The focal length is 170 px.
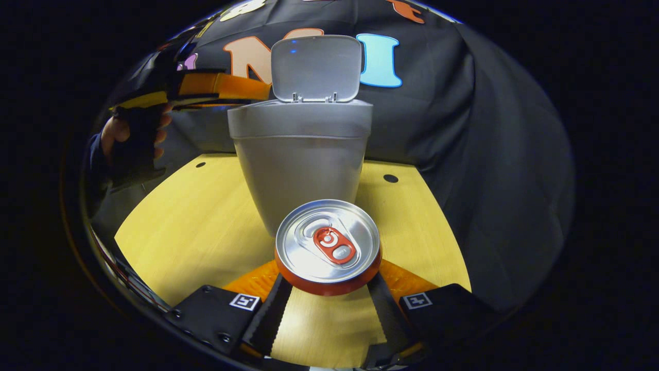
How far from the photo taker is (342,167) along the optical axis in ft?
0.70

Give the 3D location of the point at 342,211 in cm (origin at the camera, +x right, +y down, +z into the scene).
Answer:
(0.8, 1.6, 10.8)

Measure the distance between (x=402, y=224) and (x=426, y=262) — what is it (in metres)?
0.13

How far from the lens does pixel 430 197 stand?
467 mm

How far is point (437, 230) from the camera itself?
1.164ft

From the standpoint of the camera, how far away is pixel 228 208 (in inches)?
15.97

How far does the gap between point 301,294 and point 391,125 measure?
613 mm

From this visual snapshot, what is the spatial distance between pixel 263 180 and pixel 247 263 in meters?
0.21

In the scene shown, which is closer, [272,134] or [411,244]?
[272,134]

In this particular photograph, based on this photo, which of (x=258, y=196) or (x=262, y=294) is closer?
(x=262, y=294)

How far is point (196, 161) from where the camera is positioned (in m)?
0.63

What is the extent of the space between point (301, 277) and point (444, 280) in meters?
0.34

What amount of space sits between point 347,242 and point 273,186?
181 millimetres

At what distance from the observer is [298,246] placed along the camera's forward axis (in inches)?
3.71

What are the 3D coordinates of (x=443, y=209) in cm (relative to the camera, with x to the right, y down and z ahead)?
(61.7, 12.0, 73.1)

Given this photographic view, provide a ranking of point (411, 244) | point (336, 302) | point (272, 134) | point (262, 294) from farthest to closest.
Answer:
point (411, 244), point (336, 302), point (272, 134), point (262, 294)

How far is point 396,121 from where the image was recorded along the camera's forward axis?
1.649 feet

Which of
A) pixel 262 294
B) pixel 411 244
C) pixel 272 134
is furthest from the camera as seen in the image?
pixel 411 244

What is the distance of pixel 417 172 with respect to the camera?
0.60 m

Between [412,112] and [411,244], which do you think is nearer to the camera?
[411,244]

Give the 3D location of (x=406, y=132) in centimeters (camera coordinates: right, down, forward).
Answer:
(28.6, -24.3, 52.6)

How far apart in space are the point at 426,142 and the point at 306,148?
1.845 ft

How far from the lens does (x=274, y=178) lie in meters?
0.23
